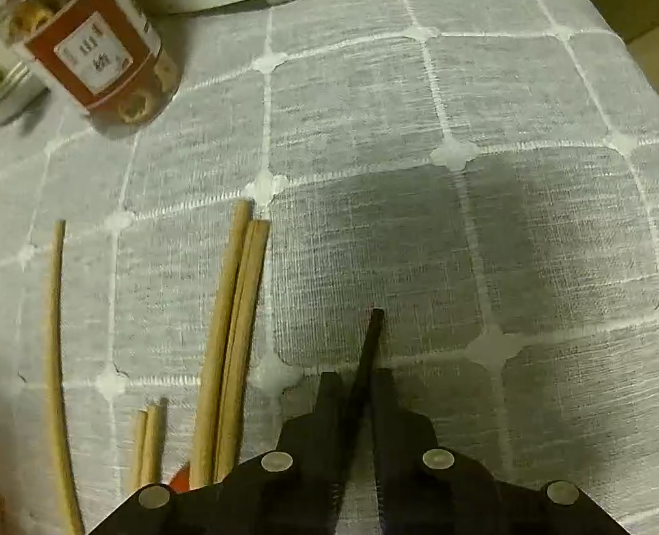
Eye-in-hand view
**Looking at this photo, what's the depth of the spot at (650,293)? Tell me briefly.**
Looks like 10.5 centimeters.

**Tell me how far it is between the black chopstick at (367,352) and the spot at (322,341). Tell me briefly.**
Somewhere around 1.5 centimeters.

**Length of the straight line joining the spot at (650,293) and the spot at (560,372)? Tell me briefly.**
My estimate is 4.5 centimeters.

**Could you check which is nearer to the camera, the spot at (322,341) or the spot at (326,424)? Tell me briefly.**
It's the spot at (326,424).

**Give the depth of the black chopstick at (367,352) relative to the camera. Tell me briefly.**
It's 12.2 centimeters away.

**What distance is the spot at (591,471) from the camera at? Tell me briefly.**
Somewhere near 9.3 centimeters.

